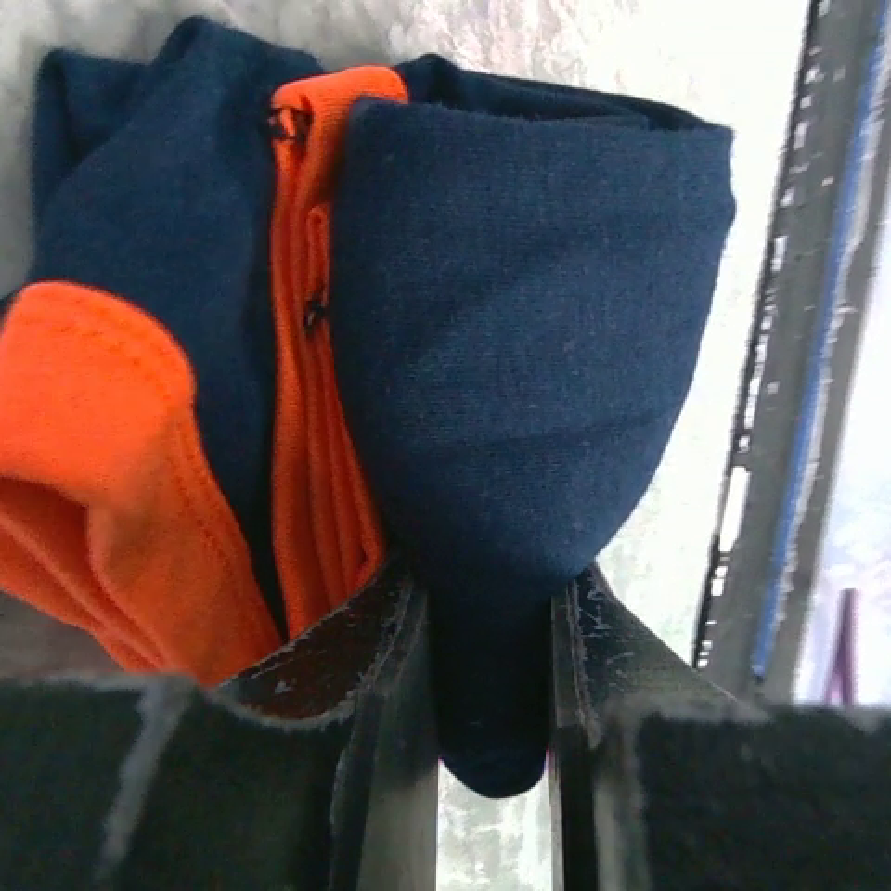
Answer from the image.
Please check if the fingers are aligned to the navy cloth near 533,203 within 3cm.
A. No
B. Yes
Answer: A
